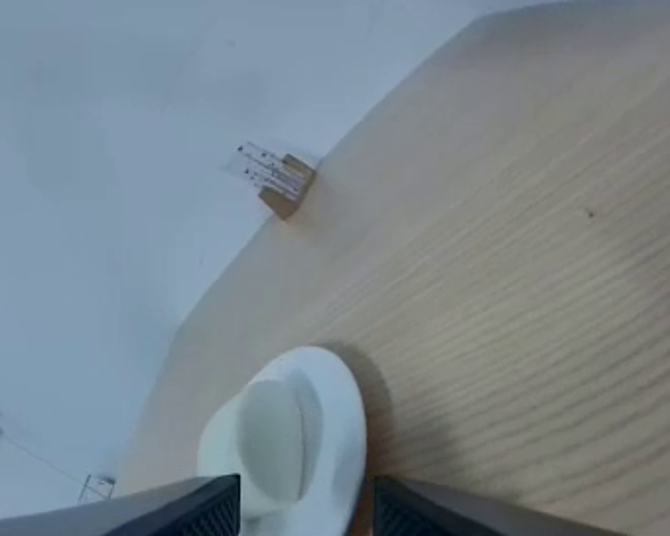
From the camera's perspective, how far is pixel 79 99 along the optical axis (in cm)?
41.2

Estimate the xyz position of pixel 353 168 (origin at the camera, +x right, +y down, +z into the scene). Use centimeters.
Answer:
(2.2, -11.3, 34.1)

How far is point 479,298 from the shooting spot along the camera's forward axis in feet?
0.398

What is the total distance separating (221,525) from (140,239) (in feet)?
2.148

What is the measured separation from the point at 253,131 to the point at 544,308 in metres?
0.489

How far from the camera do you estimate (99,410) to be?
1009mm

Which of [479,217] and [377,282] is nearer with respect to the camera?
[479,217]

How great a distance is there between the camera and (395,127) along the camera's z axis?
1.059 feet

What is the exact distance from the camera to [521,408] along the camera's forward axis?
0.082 metres

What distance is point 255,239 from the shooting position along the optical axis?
0.535 metres

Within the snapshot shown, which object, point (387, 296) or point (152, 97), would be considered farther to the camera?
point (152, 97)

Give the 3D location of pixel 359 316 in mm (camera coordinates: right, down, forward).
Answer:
(15, 28, 176)

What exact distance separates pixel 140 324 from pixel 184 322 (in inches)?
6.33

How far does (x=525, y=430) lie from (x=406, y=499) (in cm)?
4.4

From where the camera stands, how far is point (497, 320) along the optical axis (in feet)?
0.356

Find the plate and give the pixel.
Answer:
[322,399]

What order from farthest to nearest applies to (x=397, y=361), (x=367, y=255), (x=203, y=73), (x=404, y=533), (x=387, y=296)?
(x=203, y=73), (x=367, y=255), (x=387, y=296), (x=397, y=361), (x=404, y=533)

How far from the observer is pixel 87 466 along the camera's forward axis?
1.398 m
